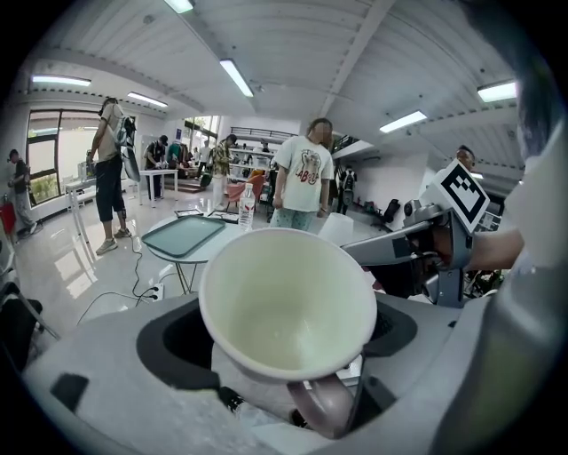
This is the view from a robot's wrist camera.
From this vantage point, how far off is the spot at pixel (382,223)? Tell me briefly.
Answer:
The depth is 4.11m.
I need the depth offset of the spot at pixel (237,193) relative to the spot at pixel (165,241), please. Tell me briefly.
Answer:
2.02m, approximately.
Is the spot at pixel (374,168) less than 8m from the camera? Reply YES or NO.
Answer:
YES
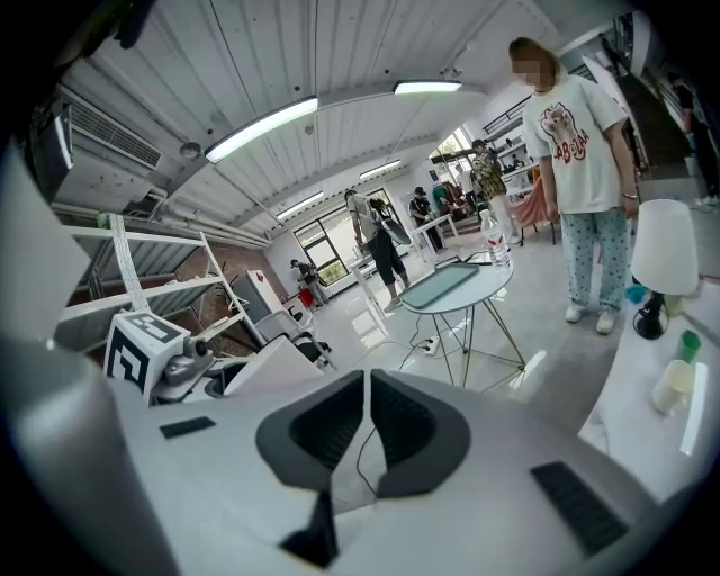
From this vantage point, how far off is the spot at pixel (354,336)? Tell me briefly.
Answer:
The depth is 2.25m.
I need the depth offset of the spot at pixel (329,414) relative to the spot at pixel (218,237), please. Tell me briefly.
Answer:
-2.37m, approximately.
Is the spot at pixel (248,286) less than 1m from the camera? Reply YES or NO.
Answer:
NO
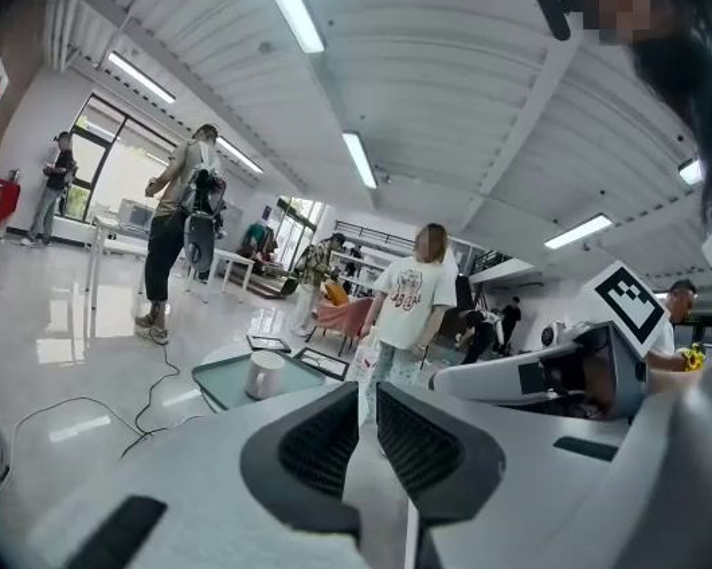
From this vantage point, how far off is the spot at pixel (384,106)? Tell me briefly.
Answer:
The depth is 1.75m.
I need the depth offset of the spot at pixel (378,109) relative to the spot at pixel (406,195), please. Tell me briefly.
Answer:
-1.71m, approximately.
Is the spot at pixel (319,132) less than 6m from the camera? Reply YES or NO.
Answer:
YES
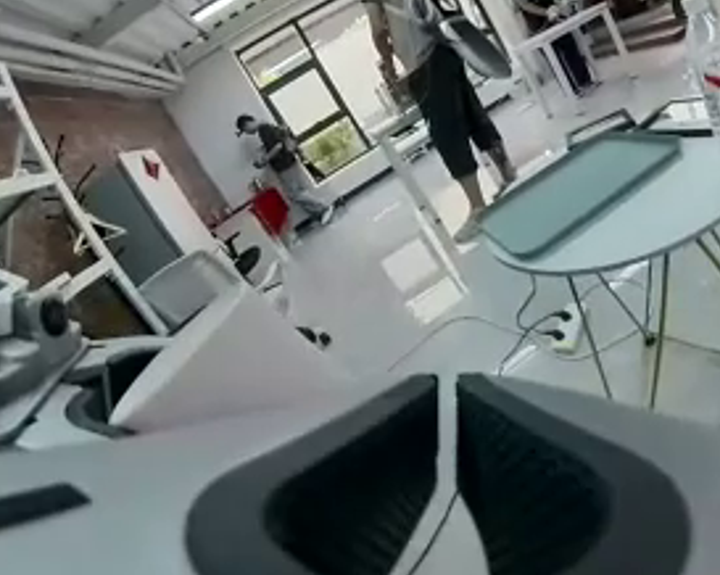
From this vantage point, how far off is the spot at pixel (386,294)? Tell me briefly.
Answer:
The depth is 2.38m.
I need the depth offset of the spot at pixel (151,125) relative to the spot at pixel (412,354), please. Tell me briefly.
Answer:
2.34m, approximately.
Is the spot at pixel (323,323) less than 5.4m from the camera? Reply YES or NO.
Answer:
YES
